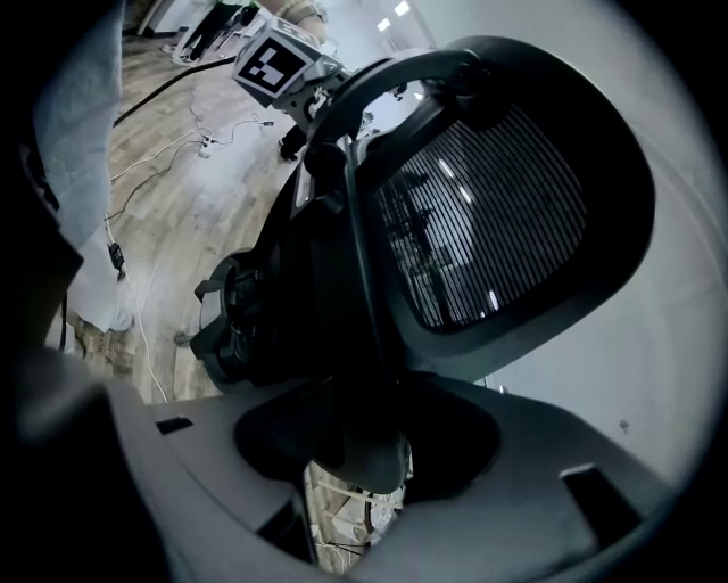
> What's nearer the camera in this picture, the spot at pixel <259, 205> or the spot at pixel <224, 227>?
The spot at pixel <224, 227>.
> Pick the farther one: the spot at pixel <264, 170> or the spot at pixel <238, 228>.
The spot at pixel <264, 170>.
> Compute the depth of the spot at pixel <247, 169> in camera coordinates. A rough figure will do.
Approximately 44 in.
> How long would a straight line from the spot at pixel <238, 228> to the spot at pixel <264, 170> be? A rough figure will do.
Approximately 31 in.
